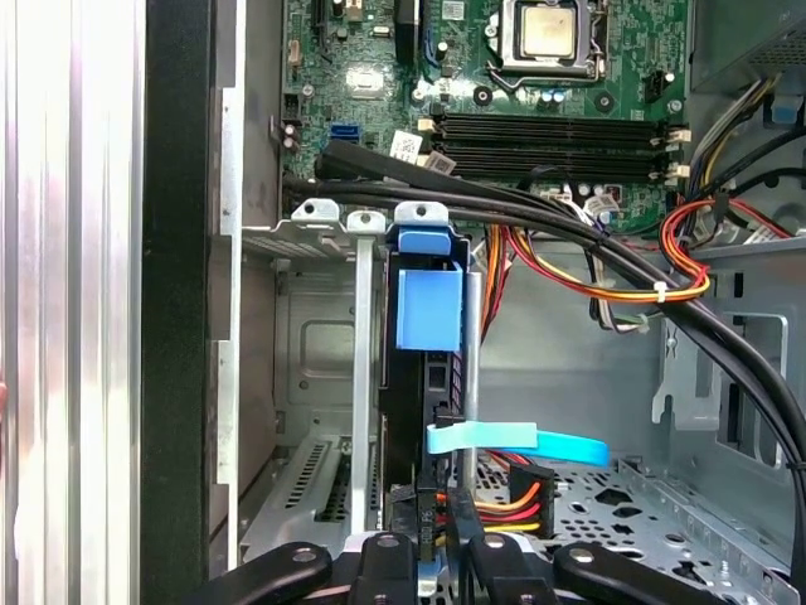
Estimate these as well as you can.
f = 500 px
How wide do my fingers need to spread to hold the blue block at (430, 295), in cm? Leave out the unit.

2.1

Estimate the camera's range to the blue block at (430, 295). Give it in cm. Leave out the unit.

16.3

